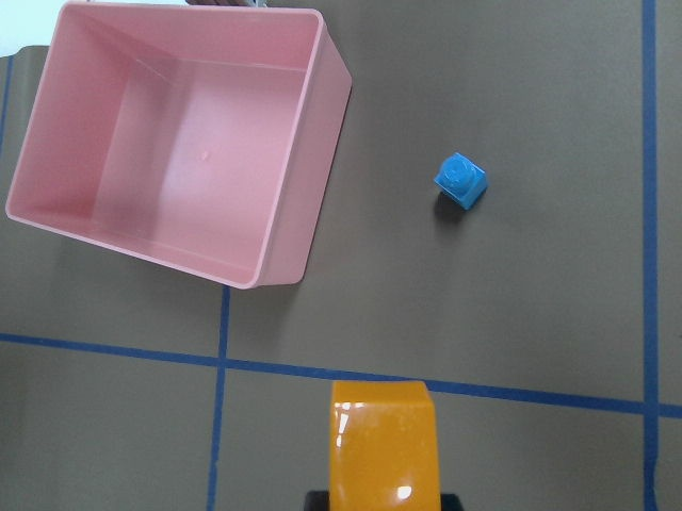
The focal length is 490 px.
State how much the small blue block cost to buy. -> Can't tell from the photo.
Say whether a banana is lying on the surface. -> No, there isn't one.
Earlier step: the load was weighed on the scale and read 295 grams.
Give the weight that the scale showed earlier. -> 295 grams.
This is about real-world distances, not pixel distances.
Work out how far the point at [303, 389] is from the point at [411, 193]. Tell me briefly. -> Straight line: 218 millimeters.
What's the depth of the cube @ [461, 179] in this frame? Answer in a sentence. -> The depth is 399 millimeters.
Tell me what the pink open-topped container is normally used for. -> Holding or storing things.
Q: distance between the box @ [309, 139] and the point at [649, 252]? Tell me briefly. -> ~295 millimeters
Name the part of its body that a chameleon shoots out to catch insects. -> A chameleon catches insects with its long, sticky tongue.
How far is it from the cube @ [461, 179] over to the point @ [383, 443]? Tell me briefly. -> About 294 millimeters apart.
